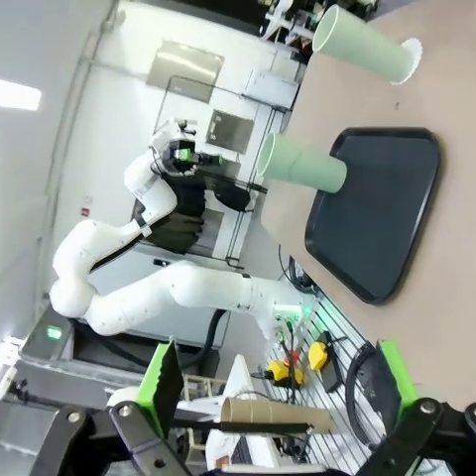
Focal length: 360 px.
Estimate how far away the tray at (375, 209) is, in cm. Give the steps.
Real span: about 26.3 cm
Edge pixels: (345, 284), (398, 128)
Span in pixels = sqrt((398 - 345)^2 + (284 - 128)^2) = 165 px
Distance from the camera = focal length * real span / span in pixels = 360 * 26.3 / 165 = 57.4 cm
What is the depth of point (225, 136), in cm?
425.2
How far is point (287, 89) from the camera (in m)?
4.067
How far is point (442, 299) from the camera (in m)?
0.382
